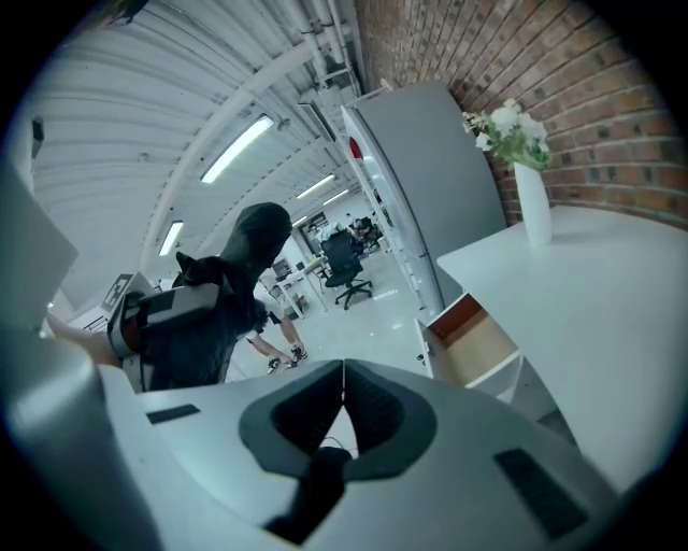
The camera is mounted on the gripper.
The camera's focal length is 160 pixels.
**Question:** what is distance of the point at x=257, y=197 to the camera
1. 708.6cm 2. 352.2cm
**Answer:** 2.

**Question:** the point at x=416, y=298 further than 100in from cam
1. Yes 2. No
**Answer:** 2.

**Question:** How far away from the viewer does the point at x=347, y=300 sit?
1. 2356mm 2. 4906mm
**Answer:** 1.

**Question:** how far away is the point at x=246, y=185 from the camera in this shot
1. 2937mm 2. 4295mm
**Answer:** 1.

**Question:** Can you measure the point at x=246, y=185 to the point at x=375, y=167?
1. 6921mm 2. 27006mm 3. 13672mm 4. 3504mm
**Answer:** 4.

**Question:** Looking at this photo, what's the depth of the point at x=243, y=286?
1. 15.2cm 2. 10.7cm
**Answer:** 1.

